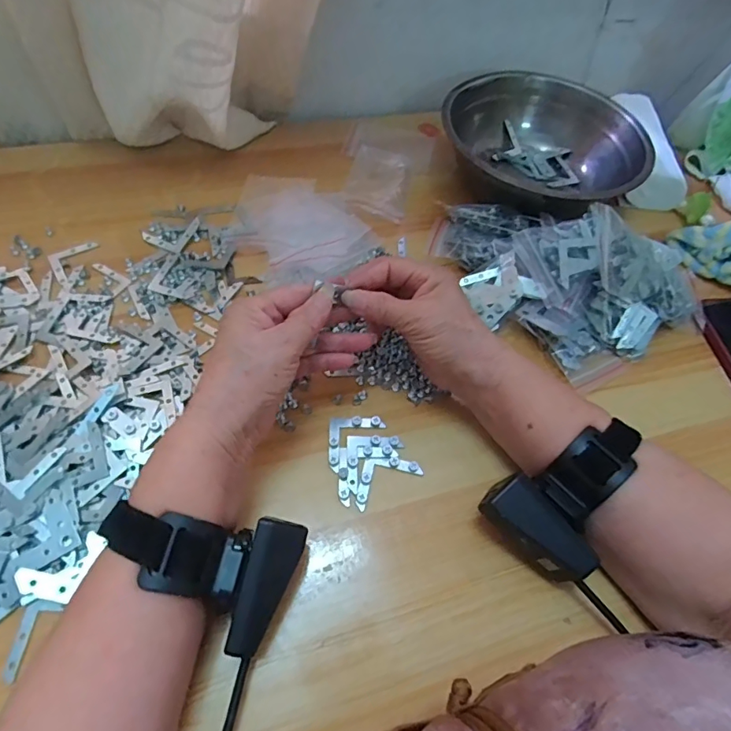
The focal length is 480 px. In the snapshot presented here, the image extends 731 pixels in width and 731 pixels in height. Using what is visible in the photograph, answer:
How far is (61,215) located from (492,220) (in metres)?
0.420

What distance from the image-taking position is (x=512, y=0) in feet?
1.845

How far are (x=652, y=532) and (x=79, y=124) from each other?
0.647m

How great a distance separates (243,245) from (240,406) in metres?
0.234

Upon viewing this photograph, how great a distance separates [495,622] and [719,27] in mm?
762

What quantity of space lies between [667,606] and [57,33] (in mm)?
658

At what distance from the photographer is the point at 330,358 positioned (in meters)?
0.330

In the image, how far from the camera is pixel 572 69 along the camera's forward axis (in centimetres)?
62.5

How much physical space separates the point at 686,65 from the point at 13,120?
33.07 inches

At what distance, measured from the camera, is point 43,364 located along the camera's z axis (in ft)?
1.208

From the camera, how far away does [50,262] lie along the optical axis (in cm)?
42.7

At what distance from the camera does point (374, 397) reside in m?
0.375

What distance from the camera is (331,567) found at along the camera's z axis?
0.306m

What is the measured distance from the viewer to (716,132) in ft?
1.769

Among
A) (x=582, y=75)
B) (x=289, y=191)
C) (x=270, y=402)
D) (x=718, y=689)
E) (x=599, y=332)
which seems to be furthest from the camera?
(x=582, y=75)

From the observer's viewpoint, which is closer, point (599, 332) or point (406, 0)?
point (599, 332)

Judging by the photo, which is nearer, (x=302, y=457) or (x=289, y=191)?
(x=302, y=457)

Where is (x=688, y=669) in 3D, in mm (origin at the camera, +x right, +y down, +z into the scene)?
(123, 116, 181)

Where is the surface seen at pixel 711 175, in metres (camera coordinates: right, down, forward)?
(0.416, -0.229, 0.572)

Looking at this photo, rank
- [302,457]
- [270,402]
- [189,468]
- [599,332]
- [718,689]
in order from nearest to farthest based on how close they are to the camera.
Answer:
[718,689], [189,468], [270,402], [302,457], [599,332]

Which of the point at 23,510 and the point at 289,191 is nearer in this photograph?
the point at 23,510

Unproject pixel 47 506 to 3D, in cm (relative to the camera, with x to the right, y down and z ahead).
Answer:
(-20.2, 9.0, 30.2)

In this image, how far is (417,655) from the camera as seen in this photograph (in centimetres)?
28.1
